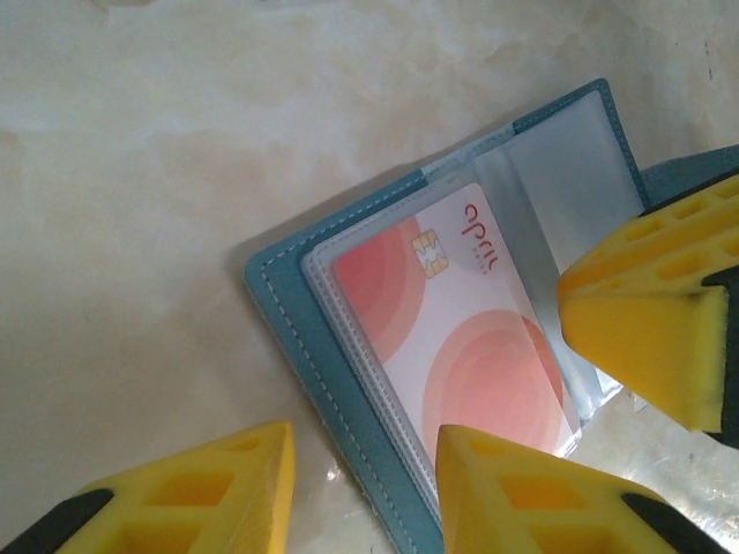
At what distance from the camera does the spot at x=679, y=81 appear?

roughly 21.7 cm

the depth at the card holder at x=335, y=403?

roughly 10.6 cm

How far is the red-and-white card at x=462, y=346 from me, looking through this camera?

roughly 12.3 cm

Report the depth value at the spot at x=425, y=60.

roughly 13.9 cm

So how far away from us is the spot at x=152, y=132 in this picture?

roughly 9.8 cm

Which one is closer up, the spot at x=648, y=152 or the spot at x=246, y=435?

the spot at x=246, y=435

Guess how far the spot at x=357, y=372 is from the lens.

roughly 10.9 cm

